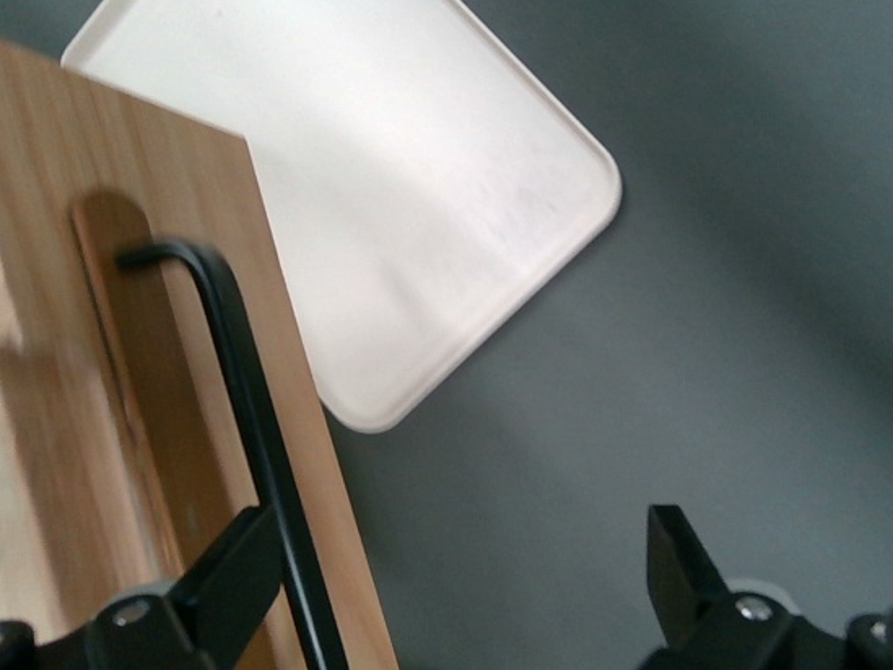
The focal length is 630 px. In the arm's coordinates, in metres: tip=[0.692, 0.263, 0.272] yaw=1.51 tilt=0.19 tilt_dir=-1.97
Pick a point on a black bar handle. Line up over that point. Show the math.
Black bar handle: at (236, 384)
Spot straight below the gripper: (556, 351)
Offset right in the image ≈ -0.078 m
Offset up in the image ≈ 0.026 m, after correcting for the viewing angle (in raw pixels, the point is below the landing spot)
Image right, in the arm's axes = (cos(yaw), sin(yaw)) = (cos(1.51), sin(1.51)) = (0.061, 0.998)
Image up, in the arm's axes = (-sin(yaw), cos(yaw)) = (-0.998, 0.061)
Move = offset right × image right + offset up × image up = -0.078 × (0.061, 0.998) + 0.026 × (-0.998, 0.061) = (-0.031, -0.076) m
Goal = tip + move = (0.692, 0.263) + (-0.031, -0.076) = (0.661, 0.187) m
Length of the move = √((-0.031)² + (-0.076)²) = 0.082 m
Lined up to begin with (within 0.02 m)? 0.082 ≥ 0.02, so no
